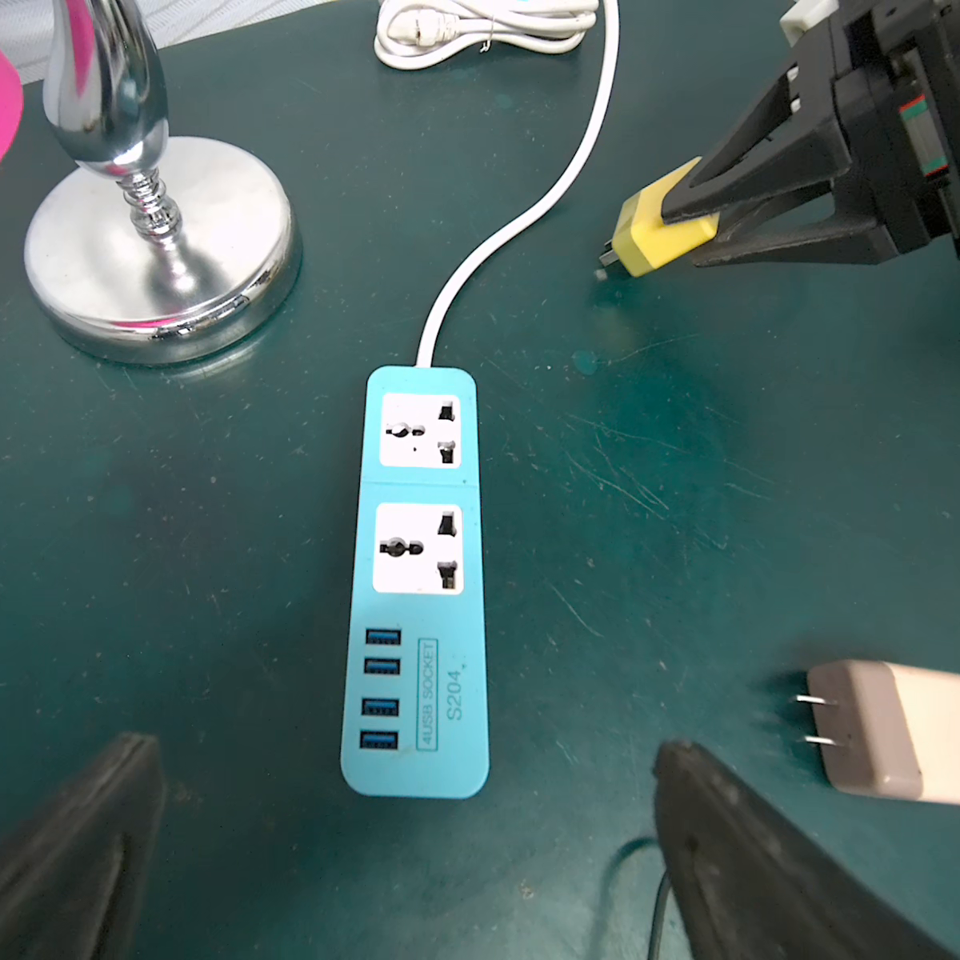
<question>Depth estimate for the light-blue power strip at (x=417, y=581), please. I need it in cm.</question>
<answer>19.8 cm</answer>
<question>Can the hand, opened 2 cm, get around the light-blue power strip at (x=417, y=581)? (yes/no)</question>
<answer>no</answer>
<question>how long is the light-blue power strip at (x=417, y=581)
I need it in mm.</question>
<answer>152 mm</answer>
